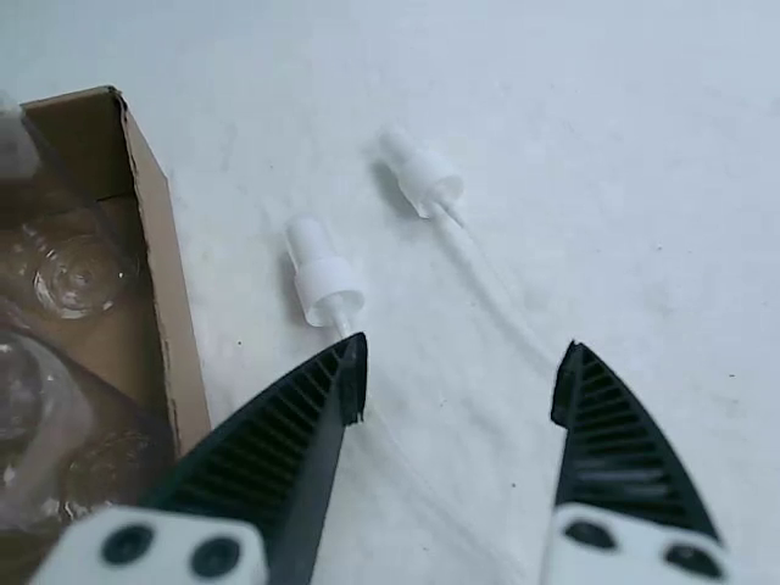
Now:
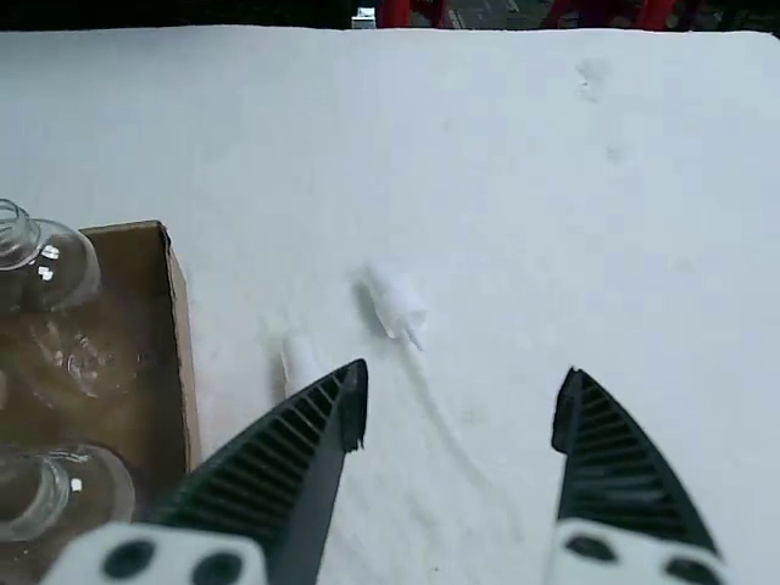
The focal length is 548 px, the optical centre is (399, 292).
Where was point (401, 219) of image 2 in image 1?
[420, 80]
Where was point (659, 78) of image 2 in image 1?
out of view
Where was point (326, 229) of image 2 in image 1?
[328, 102]
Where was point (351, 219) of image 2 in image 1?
[359, 87]
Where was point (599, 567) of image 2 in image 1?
on the gripper
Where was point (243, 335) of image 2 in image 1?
[239, 231]
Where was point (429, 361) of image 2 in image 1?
[472, 238]
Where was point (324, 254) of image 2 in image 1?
[330, 129]
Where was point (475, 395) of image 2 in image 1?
[536, 272]
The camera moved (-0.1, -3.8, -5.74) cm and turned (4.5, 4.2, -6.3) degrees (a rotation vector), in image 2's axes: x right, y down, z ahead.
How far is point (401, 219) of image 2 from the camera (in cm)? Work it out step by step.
In image 1: (420, 80)
Lens distortion: small
With the camera's turn undone = (420, 80) rotated by (-4.5, -4.2, 6.3) degrees = (400, 130)
Parallax in y = 130 − 219 = -89 px
Pixels from centre = 130 − 292 = -162 px
Depth = (focal length × move down − pixels from centre × move ahead) ÷ parallax = (548 × (-3.8) − (-162) × (-5.74)) ÷ (-89) = (-2082.4 − 929.88) ÷ (-89) = -3012.28 ÷ (-89) = 33.8 cm
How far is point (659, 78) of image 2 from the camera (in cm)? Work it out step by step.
In image 1: out of view, so can't triangulate
Depth by eye ≈ 45.8 cm
